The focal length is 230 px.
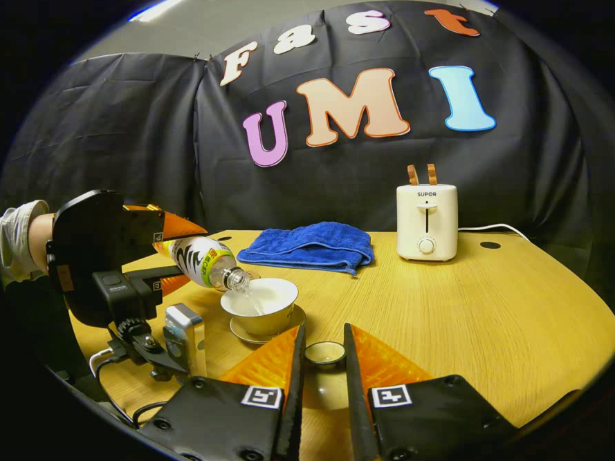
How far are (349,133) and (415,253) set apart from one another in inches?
20.01

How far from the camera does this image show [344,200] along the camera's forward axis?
74.7cm

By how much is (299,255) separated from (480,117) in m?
0.674

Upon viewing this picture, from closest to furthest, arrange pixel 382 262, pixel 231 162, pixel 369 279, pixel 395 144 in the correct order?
pixel 369 279, pixel 382 262, pixel 395 144, pixel 231 162

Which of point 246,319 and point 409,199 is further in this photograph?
point 409,199

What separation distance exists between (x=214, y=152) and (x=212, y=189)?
0.231m

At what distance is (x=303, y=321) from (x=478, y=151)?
0.651m

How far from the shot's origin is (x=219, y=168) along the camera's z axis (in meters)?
1.042

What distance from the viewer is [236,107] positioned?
89.4 cm

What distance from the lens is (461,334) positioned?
6.73 inches

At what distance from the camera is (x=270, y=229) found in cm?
62.9

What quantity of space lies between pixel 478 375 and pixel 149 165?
144.7 cm

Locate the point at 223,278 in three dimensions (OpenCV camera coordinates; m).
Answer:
(-0.092, 0.059, 0.224)

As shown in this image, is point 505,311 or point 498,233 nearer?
point 505,311

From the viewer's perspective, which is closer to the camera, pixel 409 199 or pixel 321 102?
pixel 409 199

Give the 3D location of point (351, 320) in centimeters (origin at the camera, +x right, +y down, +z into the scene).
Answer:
(5.3, 12.8, 25.2)

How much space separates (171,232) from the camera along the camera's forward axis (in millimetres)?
240

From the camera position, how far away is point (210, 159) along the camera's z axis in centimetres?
106.5

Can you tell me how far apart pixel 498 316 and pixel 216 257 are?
345 mm

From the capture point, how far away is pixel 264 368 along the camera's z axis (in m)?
0.084

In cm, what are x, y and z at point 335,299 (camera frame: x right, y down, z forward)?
(4.0, 11.7, 31.2)

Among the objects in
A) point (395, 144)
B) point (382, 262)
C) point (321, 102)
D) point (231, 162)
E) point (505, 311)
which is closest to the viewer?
point (505, 311)

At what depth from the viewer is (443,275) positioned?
319mm
